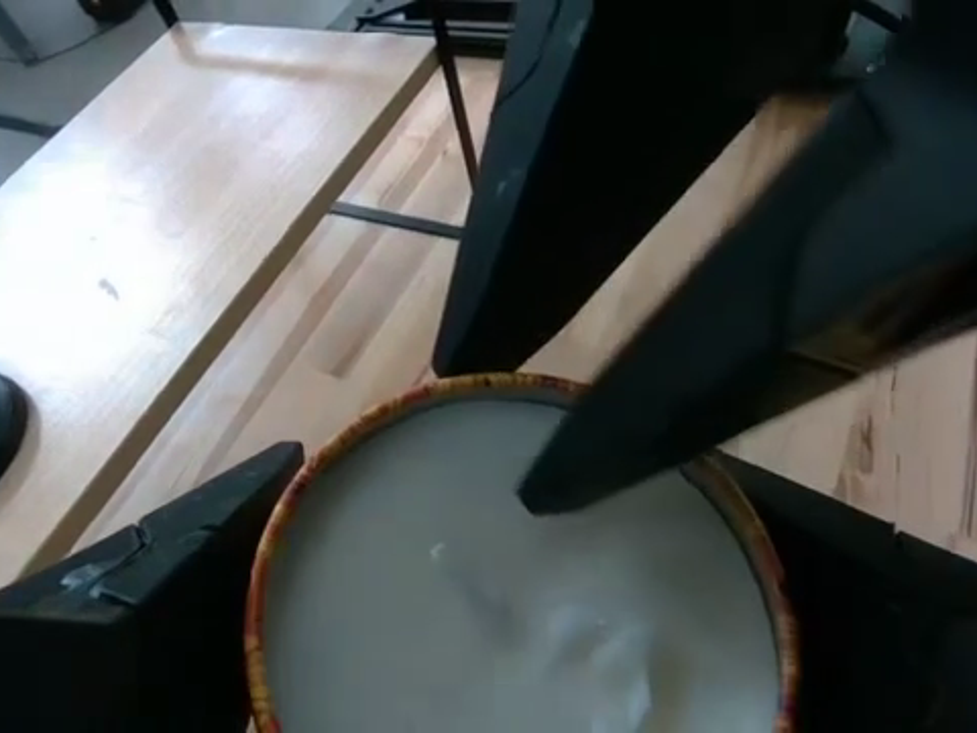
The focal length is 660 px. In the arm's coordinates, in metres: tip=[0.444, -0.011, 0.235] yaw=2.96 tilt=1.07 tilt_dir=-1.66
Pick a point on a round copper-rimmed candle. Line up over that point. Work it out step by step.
Round copper-rimmed candle: pixel (513, 581)
Spot straight below the gripper: (494, 487)
Offset right in the picture ≈ 0.004 m
Offset up in the picture ≈ -0.026 m
Picture right, in the arm's axes = (cos(yaw), sin(yaw)) = (cos(2.96), sin(2.96)) = (-0.984, 0.181)
Picture up, in the arm's axes = (-sin(yaw), cos(yaw)) = (-0.181, -0.984)
Move = offset right × picture right + offset up × picture up = 0.004 × (-0.984, 0.181) + (-0.026) × (-0.181, -0.984) = (0.001, 0.026) m
New position = tip + move = (0.444, -0.011) + (0.001, 0.026) = (0.445, 0.015) m
Length of the move = √(0.001² + 0.026²) = 0.026 m
Lined up before moving (within 0.02 m)? 0.026 ≥ 0.02, so no
